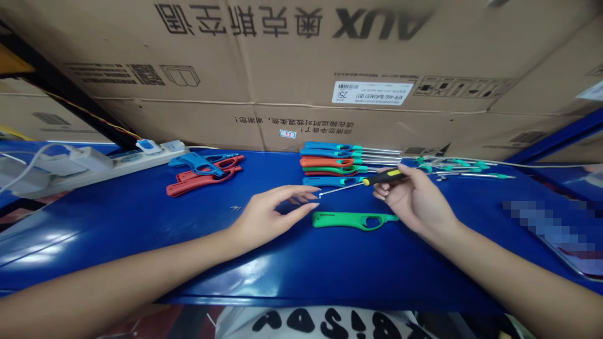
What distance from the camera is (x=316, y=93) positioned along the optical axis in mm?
305

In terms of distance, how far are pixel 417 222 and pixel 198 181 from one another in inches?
16.25

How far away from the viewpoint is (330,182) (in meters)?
0.339

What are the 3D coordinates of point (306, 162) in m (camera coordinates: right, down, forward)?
(0.001, -0.021, 0.334)

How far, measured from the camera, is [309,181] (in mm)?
337

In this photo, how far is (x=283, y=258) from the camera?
24.4cm

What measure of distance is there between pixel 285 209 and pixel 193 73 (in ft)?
1.225

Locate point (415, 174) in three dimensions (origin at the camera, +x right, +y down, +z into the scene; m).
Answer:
(0.150, 0.009, 0.207)

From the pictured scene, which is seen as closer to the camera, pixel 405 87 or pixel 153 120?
pixel 405 87

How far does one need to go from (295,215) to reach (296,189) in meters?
0.049

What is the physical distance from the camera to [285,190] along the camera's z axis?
0.691 feet

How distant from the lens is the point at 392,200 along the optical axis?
0.258 metres

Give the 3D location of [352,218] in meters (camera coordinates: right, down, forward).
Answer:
(0.081, 0.116, 0.269)

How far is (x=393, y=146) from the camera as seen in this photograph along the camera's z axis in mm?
426

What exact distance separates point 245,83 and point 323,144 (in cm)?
23.7

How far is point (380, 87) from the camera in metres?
0.286

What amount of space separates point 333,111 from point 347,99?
0.130 ft

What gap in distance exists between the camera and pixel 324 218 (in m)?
0.267

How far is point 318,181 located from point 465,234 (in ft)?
0.772
